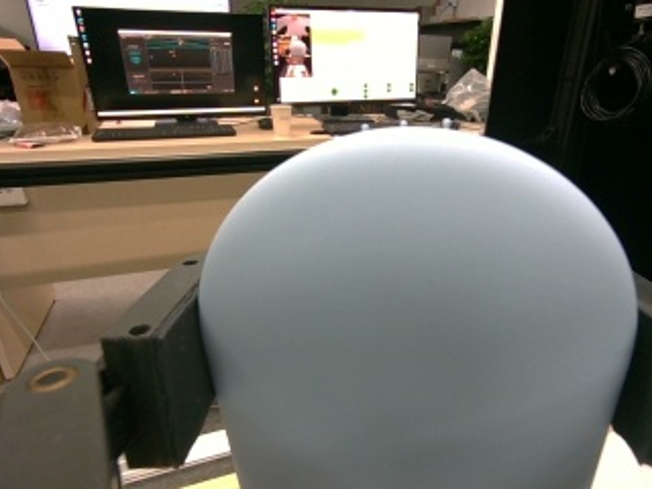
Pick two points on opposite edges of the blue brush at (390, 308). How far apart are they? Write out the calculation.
Physical span ≈ 7.3 cm
Opposite edges: (200, 308), (636, 308)
Apparent span = 636 − 200 = 436 px
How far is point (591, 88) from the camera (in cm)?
110.6
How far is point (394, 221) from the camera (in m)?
0.066
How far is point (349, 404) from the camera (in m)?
0.069
